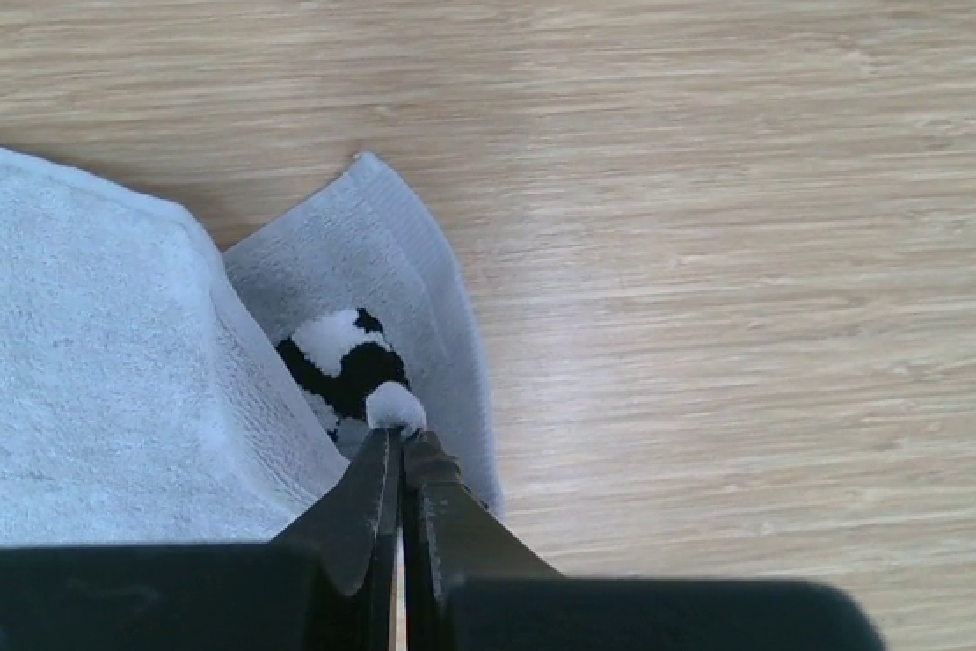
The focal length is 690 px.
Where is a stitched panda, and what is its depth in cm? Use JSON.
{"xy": [340, 358], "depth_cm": 26.5}
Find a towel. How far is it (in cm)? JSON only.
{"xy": [67, 377], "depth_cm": 25.9}
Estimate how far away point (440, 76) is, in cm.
24.9
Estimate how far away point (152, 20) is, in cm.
23.8
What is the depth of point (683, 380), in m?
0.280
